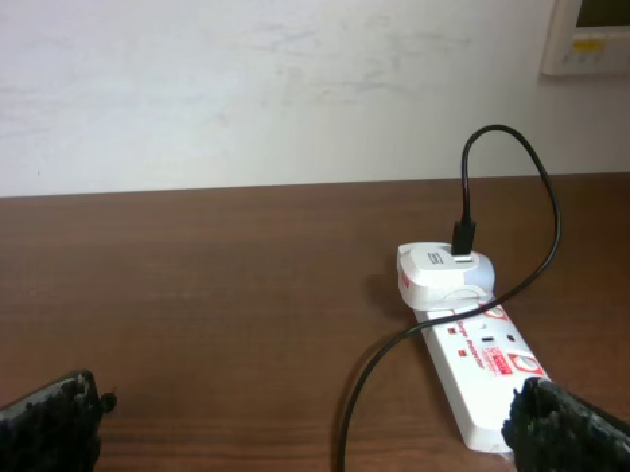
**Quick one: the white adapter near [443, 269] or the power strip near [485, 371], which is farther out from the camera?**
the white adapter

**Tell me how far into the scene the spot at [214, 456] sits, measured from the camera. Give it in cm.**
26.5 centimeters

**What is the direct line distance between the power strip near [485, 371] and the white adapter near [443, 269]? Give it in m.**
0.080 meters

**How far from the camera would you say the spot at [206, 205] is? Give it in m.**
0.573 meters

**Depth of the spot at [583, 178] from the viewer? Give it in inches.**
24.3 inches

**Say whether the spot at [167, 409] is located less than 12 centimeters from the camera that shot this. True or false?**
false

